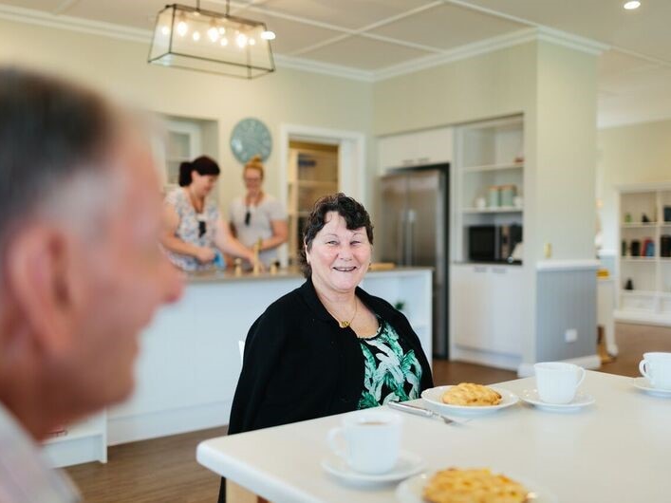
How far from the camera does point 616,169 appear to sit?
9.88 meters

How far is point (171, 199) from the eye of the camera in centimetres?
456

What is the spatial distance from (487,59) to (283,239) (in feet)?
7.59

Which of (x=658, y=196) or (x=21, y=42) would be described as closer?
(x=21, y=42)

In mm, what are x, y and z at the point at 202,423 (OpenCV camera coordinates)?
(-763, 989, 4080)

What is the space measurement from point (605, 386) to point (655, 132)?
859 cm

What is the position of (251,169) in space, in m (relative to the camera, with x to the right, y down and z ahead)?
(-0.62, -0.61, 5.30)

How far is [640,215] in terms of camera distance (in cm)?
964

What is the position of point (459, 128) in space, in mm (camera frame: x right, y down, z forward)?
(1123, -1109, 6385)

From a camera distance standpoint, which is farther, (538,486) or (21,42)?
(21,42)

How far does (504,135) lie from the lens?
257 inches

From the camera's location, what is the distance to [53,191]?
0.43m

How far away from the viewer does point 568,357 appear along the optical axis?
19.5 ft

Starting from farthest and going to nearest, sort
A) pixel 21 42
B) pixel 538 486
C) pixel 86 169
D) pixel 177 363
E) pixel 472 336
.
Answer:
pixel 472 336, pixel 21 42, pixel 177 363, pixel 538 486, pixel 86 169

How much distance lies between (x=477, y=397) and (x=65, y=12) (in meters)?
4.72

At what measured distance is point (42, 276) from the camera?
1.37 feet

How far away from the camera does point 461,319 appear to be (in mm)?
6373

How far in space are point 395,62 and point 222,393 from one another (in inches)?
148

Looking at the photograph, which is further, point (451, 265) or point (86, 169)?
point (451, 265)

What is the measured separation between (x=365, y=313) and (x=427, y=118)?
15.4 ft

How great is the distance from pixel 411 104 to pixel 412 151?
436 mm

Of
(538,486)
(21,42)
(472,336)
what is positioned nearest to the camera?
(538,486)

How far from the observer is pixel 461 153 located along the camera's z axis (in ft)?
21.0
